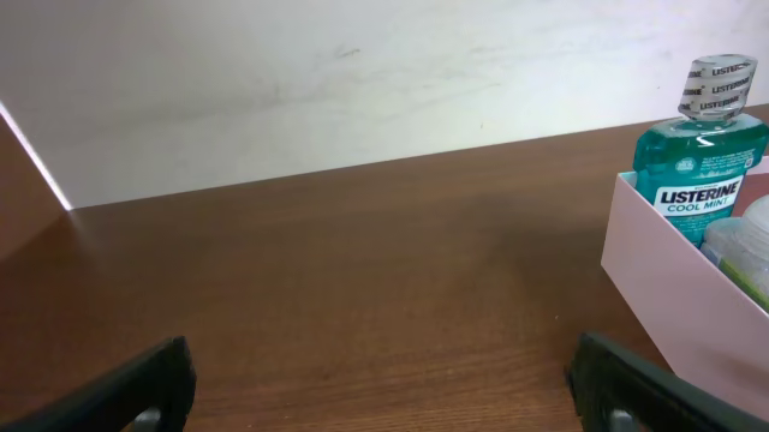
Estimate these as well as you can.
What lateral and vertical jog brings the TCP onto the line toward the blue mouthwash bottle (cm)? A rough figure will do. 20 cm right; 0 cm up.
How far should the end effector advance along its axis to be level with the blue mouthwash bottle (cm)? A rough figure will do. Roughly 17 cm.
